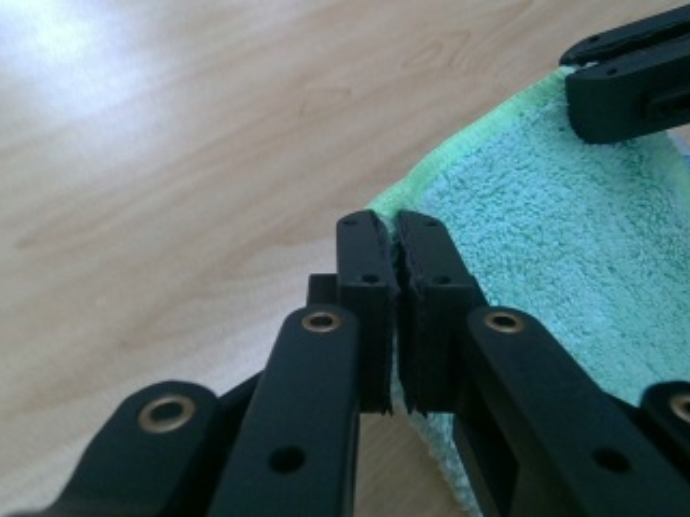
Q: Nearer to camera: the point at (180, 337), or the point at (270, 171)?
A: The point at (180, 337)
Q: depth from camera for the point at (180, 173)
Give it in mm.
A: 191 mm
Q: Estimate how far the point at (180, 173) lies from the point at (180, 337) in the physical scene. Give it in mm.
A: 72 mm
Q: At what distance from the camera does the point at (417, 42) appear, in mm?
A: 263 mm
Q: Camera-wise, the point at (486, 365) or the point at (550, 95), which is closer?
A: The point at (486, 365)
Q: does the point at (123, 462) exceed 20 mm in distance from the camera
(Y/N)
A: Y
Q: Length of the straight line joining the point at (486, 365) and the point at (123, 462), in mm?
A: 48 mm
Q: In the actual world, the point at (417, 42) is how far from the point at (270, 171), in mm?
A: 130 mm
